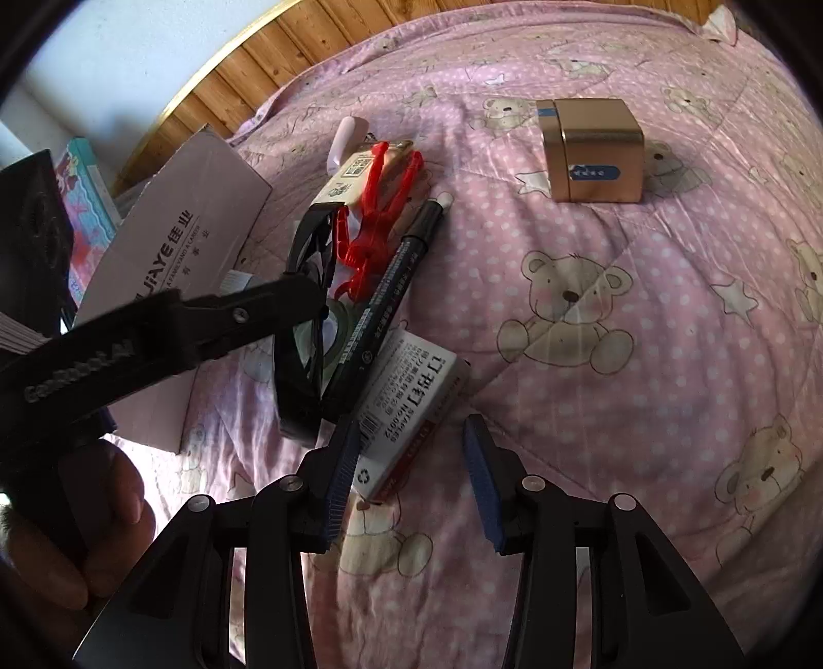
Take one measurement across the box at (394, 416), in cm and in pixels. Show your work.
Real span ≈ 3.3 cm
Edge pixels: (364, 397), (428, 438)
Apparent span = sqrt((428 - 364)^2 + (438 - 397)^2) = 76 px
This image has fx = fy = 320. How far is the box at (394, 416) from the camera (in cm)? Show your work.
Depth = focal length * real span / apparent span = 320 * 3.3 / 76 = 13.9 cm
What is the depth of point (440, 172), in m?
0.199
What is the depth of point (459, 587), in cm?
9.5
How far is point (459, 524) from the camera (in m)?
0.108
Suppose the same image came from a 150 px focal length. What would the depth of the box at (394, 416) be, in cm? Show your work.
Depth = focal length * real span / apparent span = 150 * 3.3 / 76 = 6.5 cm
